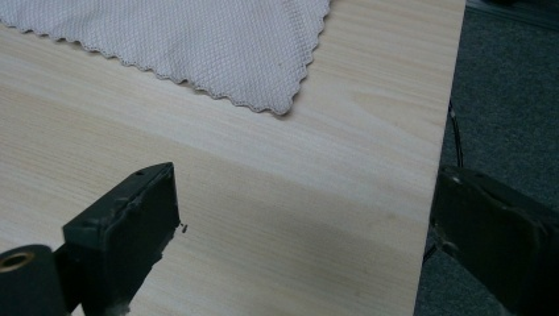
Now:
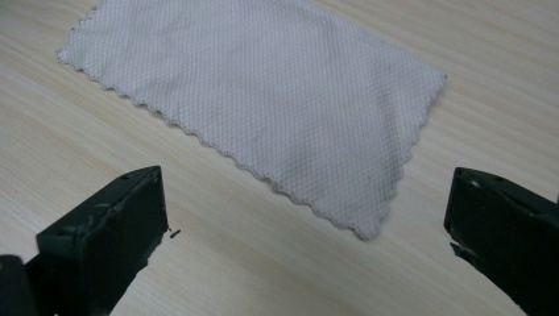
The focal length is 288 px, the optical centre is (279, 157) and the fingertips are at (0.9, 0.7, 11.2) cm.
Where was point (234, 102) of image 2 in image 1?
[149, 23]
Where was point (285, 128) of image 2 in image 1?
[199, 37]
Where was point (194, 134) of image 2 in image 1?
[114, 57]
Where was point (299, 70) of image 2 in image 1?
out of view
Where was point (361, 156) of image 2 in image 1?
[272, 48]
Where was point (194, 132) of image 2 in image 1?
[114, 55]
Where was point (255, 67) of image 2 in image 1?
out of view
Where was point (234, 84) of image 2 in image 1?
[148, 10]
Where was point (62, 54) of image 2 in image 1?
out of view
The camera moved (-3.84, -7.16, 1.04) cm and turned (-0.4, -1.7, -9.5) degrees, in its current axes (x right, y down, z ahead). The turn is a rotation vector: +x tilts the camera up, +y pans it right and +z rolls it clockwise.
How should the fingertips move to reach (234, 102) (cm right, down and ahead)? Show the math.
Match in image 1: (149, 23)
Lens distortion: small
Without the rotation = (149, 23) rotated by (0.4, 1.7, 9.5) degrees = (182, 3)
Shift in y = 3 - 102 = -99 px
Pixels from centre = 3 - 157 = -154 px
Depth = (focal length × move down - pixels from centre × move ahead) / shift = (288 × (-7.16) - (-154) × 1.04) / (-99) = (-2062.08 - (-160.16)) / (-99) = -1901.92 / (-99) = 19.2 cm
Right of the camera = (x - centre x) × depth / focal length = (234 - 279) × 19.2 / 288 = -3.0 cm
Down from the camera = (y - centre y) × depth / focal length = (102 - 157) × 19.2 / 288 = -3.7 cm
From the fingertips = (right, down, depth) - fingertips = (-3.0, -3.7, 19.2) - (0.9, 0.7, 11.2) = (-3.9, -4.4, 8.0) cm
Would the fingertips close on that exact spot? no
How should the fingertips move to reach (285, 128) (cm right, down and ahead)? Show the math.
Match in image 1: (199, 37)
Lens distortion: small
Without the rotation = (199, 37) rotated by (0.4, 1.7, 9.5) degrees = (229, 25)
Shift in y = 25 - 128 = -103 px
Pixels from centre = 25 - 157 = -132 px
Depth = (focal length × move down - pixels from centre × move ahead) / shift = (288 × (-7.16) - (-132) × 1.04) / (-103) = (-2062.08 - (-137.28)) / (-103) = -1924.8 / (-103) = 18.7 cm
Right of the camera = (x - centre x) × depth / focal length = (285 - 279) × 18.7 / 288 = 0.4 cm
Down from the camera = (y - centre y) × depth / focal length = (128 - 157) × 18.7 / 288 = -1.9 cm
From the fingertips = (right, down, depth) - fingertips = (0.4, -1.9, 18.7) - (0.9, 0.7, 11.2) = (-0.5, -2.6, 7.5) cm
Would the fingertips close on that exact spot? no
